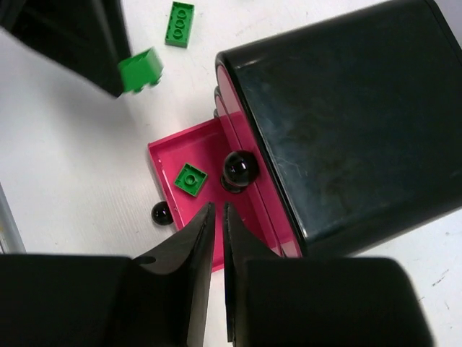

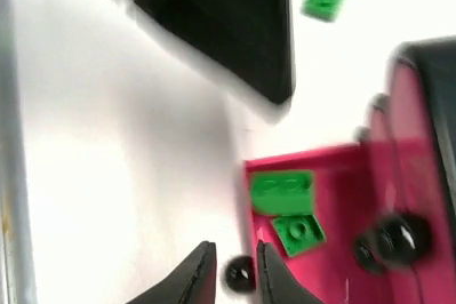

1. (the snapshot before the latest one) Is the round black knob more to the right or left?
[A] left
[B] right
A
